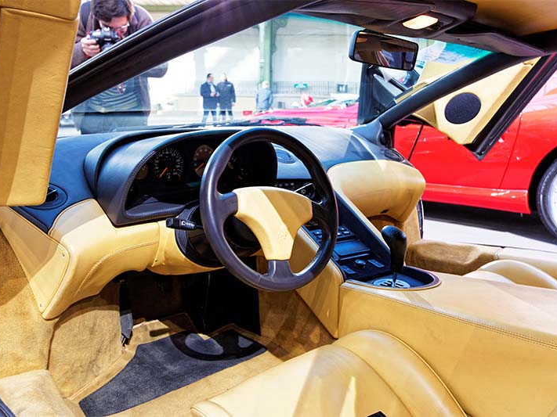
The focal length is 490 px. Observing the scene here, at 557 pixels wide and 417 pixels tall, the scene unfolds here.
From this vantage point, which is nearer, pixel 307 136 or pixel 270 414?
pixel 270 414

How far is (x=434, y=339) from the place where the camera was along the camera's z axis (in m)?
1.21

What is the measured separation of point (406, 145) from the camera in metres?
3.97

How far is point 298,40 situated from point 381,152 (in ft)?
20.0

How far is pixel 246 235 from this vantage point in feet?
4.65

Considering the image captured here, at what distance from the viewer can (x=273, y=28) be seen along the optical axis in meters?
4.38

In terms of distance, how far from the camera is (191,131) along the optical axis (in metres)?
1.79

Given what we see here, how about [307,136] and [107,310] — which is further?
[307,136]

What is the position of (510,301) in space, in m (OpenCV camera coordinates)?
(0.59, 0.24, 1.25)

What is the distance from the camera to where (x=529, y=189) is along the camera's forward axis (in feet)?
12.6

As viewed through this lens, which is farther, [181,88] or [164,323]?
[181,88]

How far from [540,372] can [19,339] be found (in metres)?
1.42

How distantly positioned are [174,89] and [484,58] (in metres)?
1.56

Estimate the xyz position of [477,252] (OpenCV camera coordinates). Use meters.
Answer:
(0.82, 0.18, 2.03)

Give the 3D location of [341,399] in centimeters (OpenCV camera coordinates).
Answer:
(13, 41, 105)

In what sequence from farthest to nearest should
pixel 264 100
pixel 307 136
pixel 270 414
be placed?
1. pixel 264 100
2. pixel 307 136
3. pixel 270 414

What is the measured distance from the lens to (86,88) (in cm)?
105

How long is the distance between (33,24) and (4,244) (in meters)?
0.95

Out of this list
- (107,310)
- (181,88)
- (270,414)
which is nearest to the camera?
(270,414)

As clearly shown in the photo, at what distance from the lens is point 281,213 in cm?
131

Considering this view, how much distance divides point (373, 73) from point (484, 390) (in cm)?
173

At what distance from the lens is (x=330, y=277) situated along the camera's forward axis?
1.57 m

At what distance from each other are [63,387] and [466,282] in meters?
1.36
